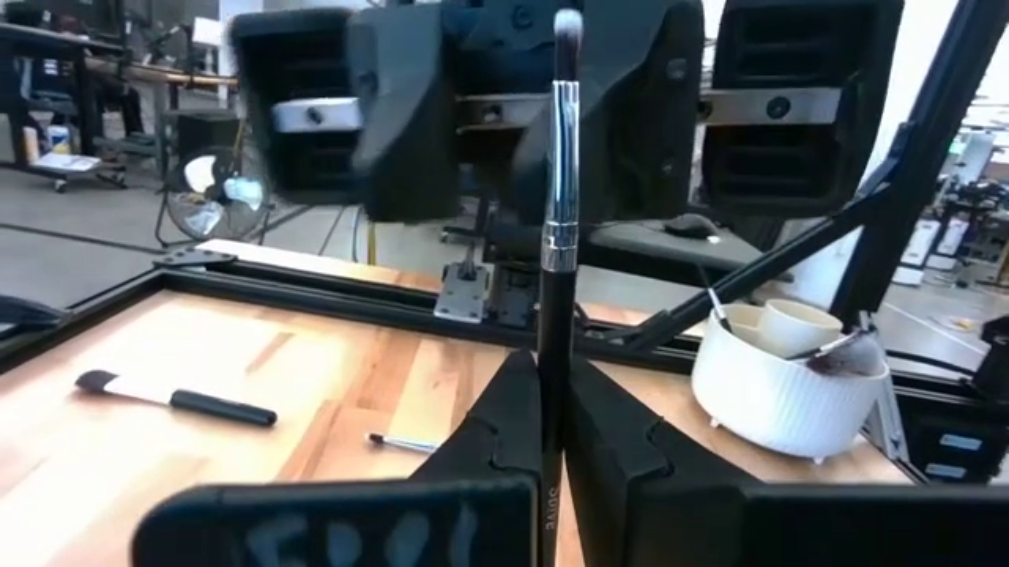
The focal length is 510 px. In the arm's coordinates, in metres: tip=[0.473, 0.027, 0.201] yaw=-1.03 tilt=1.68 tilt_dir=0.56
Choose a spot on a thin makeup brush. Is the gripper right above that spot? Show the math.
Thin makeup brush: pixel (558, 246)
Where the gripper would land: (556, 376)
Gap right in the image ≈ -0.007 m
Gap up in the image ≈ -0.016 m, ignoring height (the point only appears above the landing spot because of the viewpoint)
Image right, in the arm's axes = (cos(yaw), sin(yaw)) = (cos(-1.03), sin(-1.03)) = (0.515, -0.857)
Image up, in the arm's axes = (-sin(yaw), cos(yaw)) = (0.857, 0.515)
Move = gap right · image right + gap up · image up = -0.007 · (0.515, -0.857) + (-0.016) · (0.857, 0.515) = (-0.017, -0.002) m
Target = tip + move = (0.473, 0.027) + (-0.017, -0.002) = (0.456, 0.025) m
Length of the move = √((-0.017)² + (-0.002)²) = 0.017 m
Lined up (within 0.02 m)? 0.017 < 0.02, so yes
